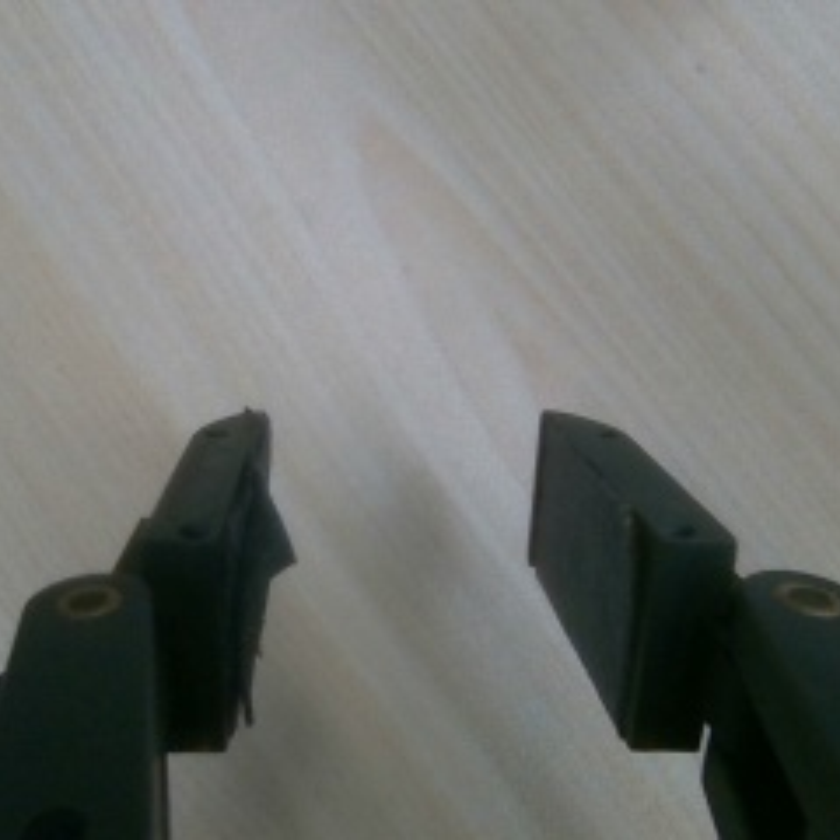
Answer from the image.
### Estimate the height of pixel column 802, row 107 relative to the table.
0.000 m.

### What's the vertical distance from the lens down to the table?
0.145 m.

